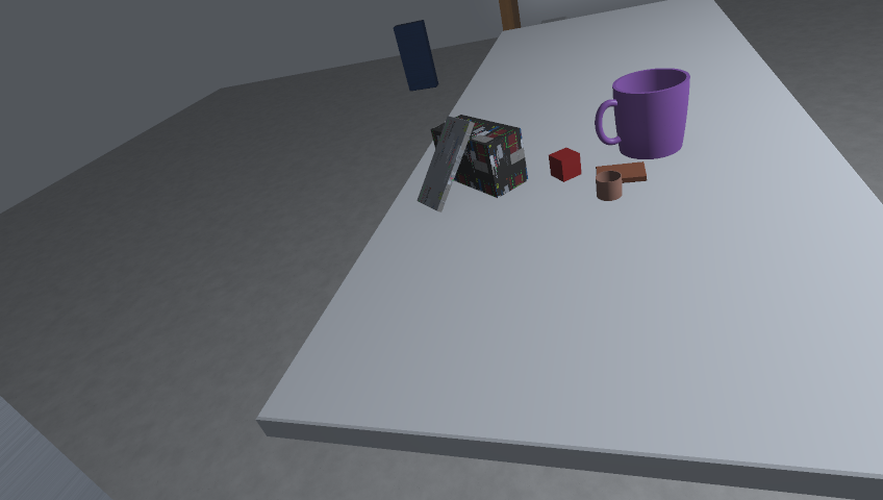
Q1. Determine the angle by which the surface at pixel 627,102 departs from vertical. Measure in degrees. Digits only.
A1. 1

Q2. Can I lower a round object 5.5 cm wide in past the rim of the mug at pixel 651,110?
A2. yes

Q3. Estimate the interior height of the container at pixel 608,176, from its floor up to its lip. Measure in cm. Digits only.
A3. 2.2

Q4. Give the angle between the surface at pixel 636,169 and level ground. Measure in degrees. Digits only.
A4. 0

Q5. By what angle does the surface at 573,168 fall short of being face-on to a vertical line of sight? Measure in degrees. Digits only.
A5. 90

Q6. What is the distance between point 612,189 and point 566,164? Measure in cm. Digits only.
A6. 8.8

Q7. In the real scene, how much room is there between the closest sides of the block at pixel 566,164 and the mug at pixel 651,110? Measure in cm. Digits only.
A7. 4.3

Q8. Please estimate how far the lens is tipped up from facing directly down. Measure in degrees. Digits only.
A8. 57

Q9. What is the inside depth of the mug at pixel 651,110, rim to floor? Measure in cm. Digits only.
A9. 9.5

